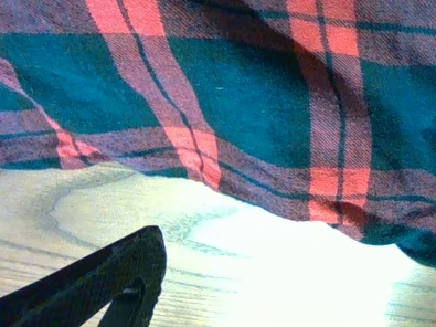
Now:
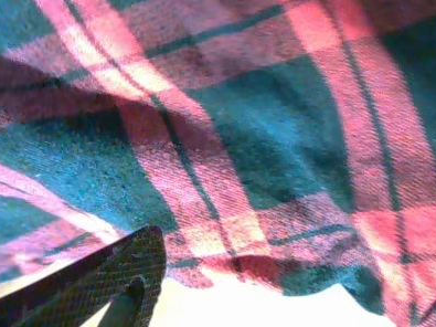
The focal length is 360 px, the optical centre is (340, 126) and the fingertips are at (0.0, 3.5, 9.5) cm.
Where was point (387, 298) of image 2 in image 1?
out of view
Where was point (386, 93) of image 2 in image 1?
out of view
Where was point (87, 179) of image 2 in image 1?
[261, 105]
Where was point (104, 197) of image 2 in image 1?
[266, 123]
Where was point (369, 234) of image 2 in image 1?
out of view
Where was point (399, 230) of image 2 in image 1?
out of view
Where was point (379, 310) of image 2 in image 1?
out of view
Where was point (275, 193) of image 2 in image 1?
[391, 161]
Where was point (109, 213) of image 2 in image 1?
[258, 138]
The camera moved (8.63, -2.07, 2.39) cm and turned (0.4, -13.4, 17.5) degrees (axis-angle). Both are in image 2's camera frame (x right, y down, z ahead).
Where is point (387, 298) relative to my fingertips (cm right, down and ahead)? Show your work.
Same point in image 1: out of view, so can't triangulate
Depth ~ 11.7 cm
Right of the camera = (x - centre x) * depth / focal length = (387 - 340) * 11.7 / 360 = 1.5 cm
Down from the camera = (y - centre y) * depth / focal length = (298 - 126) * 11.7 / 360 = 5.6 cm
From the fingertips = (right, down, depth) - fingertips = (1.5, 5.6, 11.7) - (0.0, 3.5, 9.5) = (1.5, 2.1, 2.2) cm
Between the fingers? no
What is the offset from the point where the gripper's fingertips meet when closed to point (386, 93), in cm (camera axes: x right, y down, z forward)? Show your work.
Same point in image 1: out of view, so can't triangulate
Depth ~ 9.7 cm
Right of the camera = (x - centre x) * depth / focal length = (386 - 340) * 9.7 / 360 = 1.2 cm
Down from the camera = (y - centre y) * depth / focal length = (93 - 126) * 9.7 / 360 = -0.9 cm
From the fingertips = (right, down, depth) - fingertips = (1.2, -0.9, 9.7) - (0.0, 3.5, 9.5) = (1.2, -4.4, 0.2) cm
Between the fingers? no
